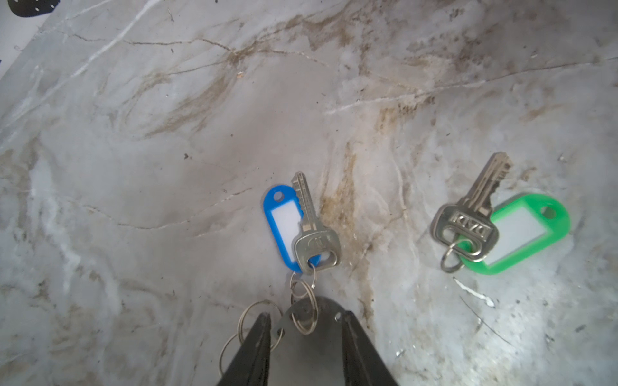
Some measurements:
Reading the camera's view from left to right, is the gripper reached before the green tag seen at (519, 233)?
Yes.
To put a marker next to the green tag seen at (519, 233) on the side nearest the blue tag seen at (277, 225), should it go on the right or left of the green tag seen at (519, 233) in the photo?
Left.
